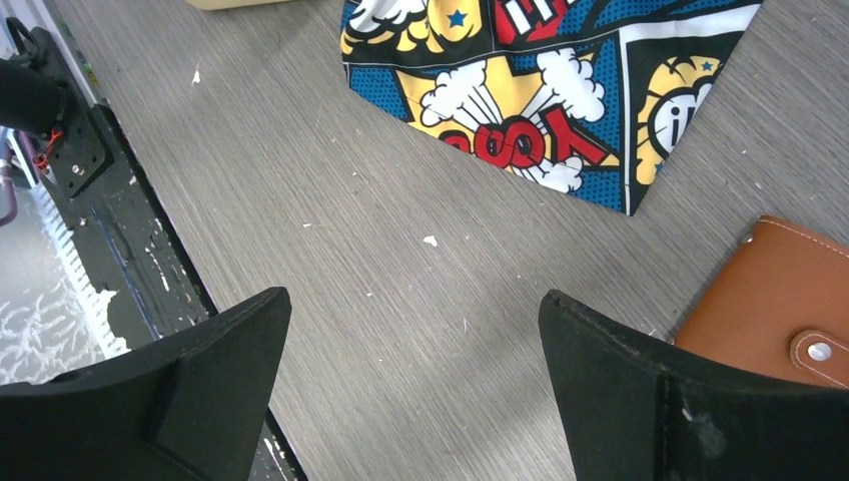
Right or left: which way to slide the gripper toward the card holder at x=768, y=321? right
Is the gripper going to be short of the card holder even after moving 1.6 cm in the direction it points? yes
